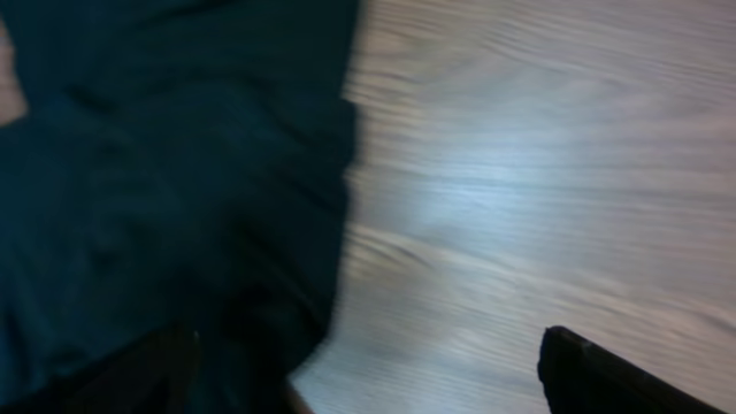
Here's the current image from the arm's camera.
The black fabric located at (177,150) — depth? Round it. Spell it out.

twenty-four centimetres

For the next grasp on the black fabric located at (177,150), shift left or shift right?

left

